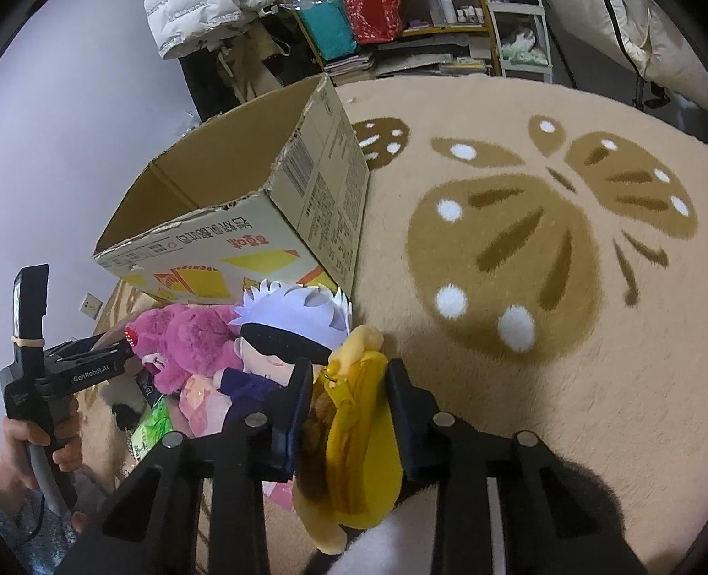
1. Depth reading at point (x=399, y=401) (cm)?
Estimated at 8.8 centimeters.
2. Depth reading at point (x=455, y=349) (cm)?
Estimated at 15.7 centimeters.
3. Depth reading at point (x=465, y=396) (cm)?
Estimated at 14.1 centimeters.
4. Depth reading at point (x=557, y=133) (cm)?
Estimated at 21.2 centimeters.
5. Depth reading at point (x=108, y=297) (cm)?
Estimated at 86.7 centimeters.
